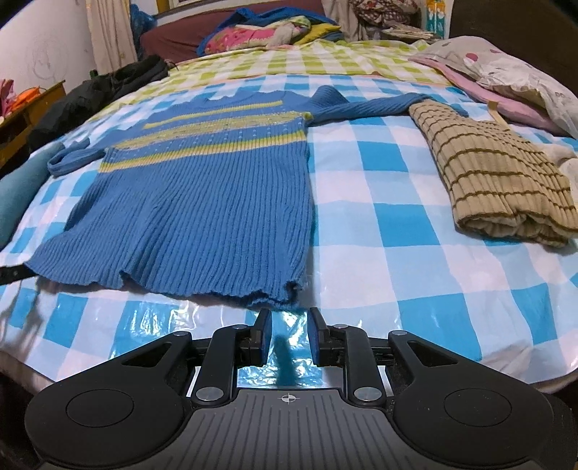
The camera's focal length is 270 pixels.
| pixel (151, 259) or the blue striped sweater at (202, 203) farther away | the blue striped sweater at (202, 203) |
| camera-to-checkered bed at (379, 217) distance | 244 mm |
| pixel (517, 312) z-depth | 162 mm |
